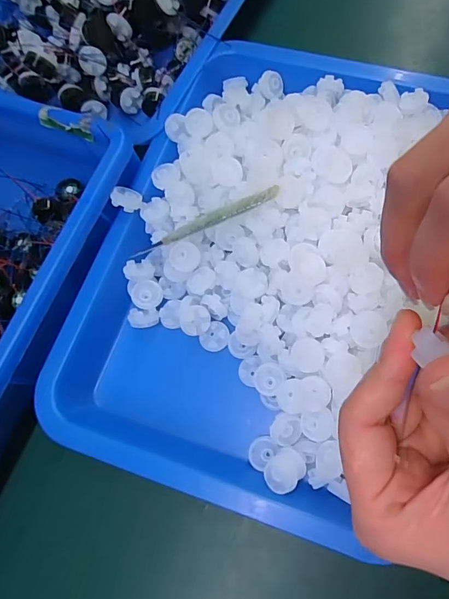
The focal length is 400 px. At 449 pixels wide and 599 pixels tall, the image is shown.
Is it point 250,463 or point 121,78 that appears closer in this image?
point 250,463

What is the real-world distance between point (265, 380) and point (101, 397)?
4.75 inches

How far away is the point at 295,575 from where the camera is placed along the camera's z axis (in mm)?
241

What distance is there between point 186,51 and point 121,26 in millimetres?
55

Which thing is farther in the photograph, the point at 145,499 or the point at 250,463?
the point at 145,499

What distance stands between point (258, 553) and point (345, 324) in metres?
0.152

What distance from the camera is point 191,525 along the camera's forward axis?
0.274 meters

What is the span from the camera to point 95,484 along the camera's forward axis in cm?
30.7

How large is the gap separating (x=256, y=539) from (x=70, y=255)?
219 millimetres

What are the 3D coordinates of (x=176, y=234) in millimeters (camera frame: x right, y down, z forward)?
(-27, -46, 292)

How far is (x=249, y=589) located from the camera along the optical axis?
0.249 m

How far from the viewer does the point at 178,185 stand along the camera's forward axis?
0.990 feet

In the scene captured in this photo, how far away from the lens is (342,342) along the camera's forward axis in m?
0.231

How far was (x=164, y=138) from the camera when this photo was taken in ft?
1.048

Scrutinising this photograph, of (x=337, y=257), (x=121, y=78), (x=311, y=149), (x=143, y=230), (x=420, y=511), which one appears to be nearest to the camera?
(x=420, y=511)

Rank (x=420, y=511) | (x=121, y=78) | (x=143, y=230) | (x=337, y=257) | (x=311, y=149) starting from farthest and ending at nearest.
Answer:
(x=121, y=78) → (x=143, y=230) → (x=311, y=149) → (x=337, y=257) → (x=420, y=511)

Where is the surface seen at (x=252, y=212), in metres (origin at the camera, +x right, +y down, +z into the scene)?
(0.024, -0.059, 0.268)

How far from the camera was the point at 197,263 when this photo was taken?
0.292 meters

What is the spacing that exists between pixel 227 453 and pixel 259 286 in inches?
4.40

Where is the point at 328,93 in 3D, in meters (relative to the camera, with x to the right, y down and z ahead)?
(0.083, -0.157, 0.292)

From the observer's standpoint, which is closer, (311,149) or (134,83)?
(311,149)

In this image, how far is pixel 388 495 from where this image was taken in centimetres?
12.7

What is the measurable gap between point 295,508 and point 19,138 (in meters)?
0.357
